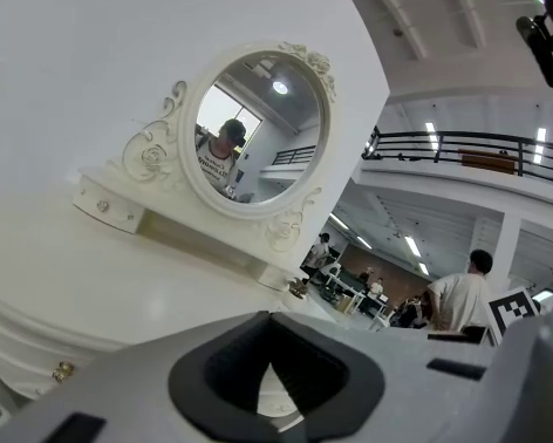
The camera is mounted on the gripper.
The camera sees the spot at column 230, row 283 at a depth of 0.43 meters.
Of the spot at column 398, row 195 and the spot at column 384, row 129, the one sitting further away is the spot at column 384, row 129.
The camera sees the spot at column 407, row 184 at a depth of 2.28 meters.
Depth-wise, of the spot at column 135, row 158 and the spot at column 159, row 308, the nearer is the spot at column 159, row 308.
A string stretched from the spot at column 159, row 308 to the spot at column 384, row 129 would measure 4.88 meters.
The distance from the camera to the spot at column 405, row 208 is 3.10 meters.
